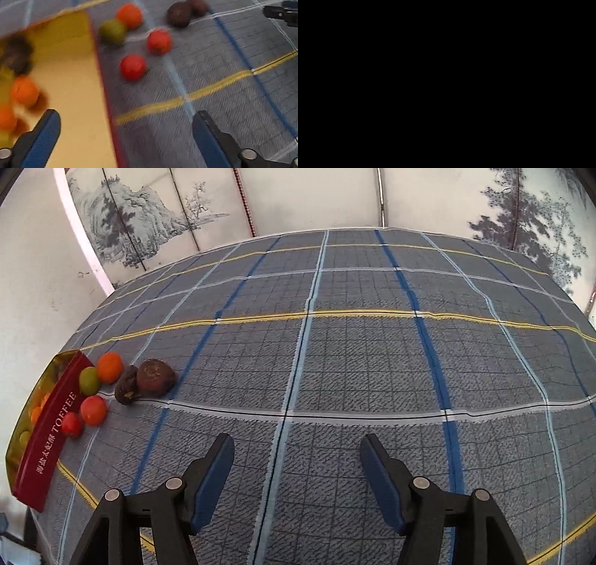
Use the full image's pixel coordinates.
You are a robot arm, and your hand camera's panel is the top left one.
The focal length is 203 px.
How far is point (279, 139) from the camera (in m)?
0.17
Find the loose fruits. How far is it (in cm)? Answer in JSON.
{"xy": [132, 66], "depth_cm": 23.2}
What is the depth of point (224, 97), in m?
0.21
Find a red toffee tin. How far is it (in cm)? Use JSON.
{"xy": [72, 111], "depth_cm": 23.7}
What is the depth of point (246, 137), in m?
0.18
